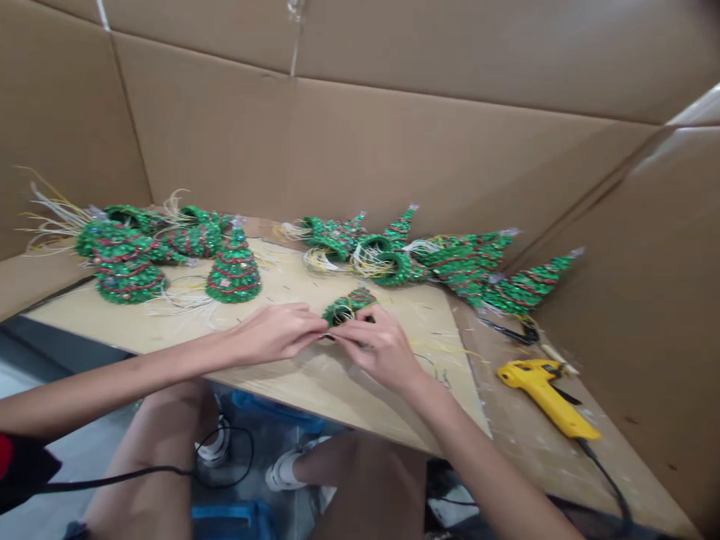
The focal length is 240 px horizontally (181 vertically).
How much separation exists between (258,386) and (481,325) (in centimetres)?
45.5

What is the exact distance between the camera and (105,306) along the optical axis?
27.6 cm

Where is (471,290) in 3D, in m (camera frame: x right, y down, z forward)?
(0.223, 0.056, 0.603)

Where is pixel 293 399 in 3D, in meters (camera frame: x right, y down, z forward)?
(-0.081, 0.212, 0.283)

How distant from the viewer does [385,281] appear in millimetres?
559

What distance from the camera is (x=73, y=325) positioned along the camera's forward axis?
0.238 metres

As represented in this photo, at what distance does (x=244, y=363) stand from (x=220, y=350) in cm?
3.1

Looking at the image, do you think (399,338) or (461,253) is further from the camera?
(461,253)

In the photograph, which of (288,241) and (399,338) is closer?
(399,338)

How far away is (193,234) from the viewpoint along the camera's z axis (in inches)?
16.12

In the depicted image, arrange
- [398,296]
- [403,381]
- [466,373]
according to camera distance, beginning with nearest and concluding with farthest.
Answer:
1. [403,381]
2. [466,373]
3. [398,296]

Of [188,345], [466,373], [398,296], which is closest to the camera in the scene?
[188,345]

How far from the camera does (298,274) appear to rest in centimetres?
51.7

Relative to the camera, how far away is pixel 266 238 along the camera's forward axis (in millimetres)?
606

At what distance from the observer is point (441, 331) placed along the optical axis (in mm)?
510

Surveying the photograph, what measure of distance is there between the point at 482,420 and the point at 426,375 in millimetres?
160

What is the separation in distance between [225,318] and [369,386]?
247 millimetres

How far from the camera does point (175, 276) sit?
37.8 cm

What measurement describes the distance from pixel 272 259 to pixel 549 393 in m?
0.529

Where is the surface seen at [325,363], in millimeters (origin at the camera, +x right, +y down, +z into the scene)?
(-51, 181, 346)

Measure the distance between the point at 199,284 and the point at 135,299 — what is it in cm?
10.6

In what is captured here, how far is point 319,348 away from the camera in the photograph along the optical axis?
1.205 feet
